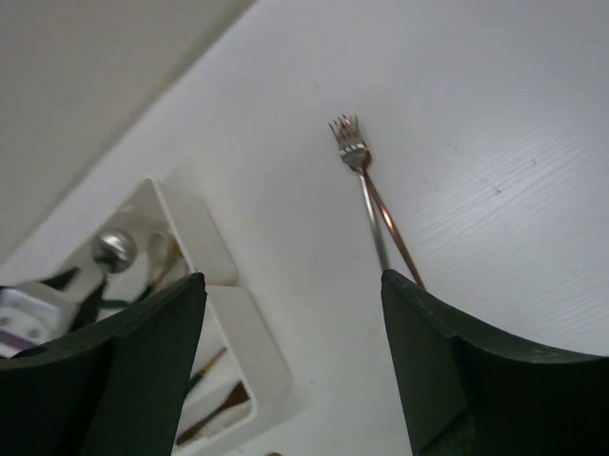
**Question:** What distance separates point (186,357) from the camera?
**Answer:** 12.2cm

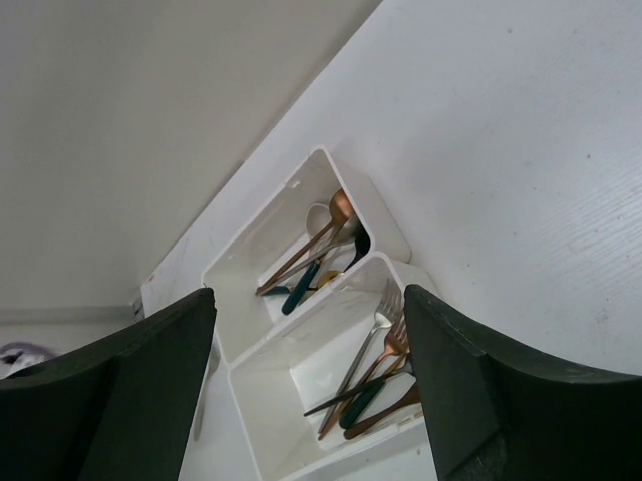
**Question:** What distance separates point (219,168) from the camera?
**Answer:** 66.1cm

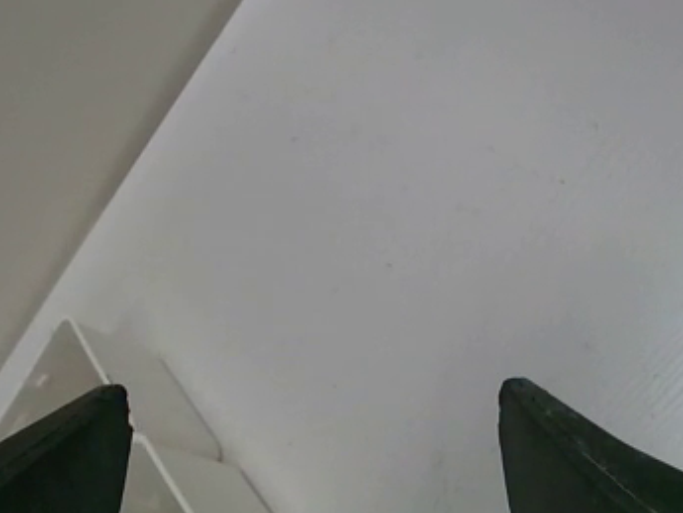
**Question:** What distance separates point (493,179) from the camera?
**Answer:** 48.7cm

